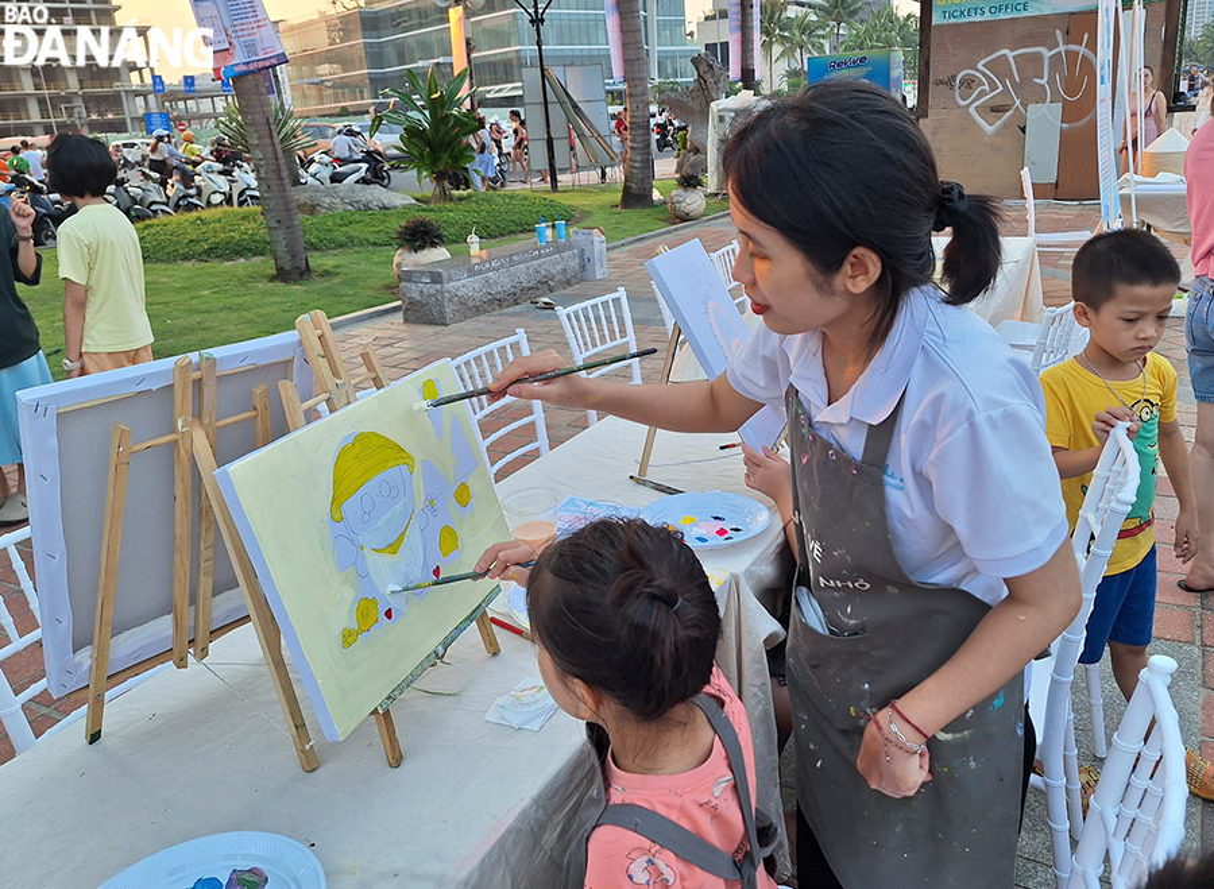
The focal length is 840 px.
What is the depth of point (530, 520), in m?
2.18
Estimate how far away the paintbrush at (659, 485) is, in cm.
224.6
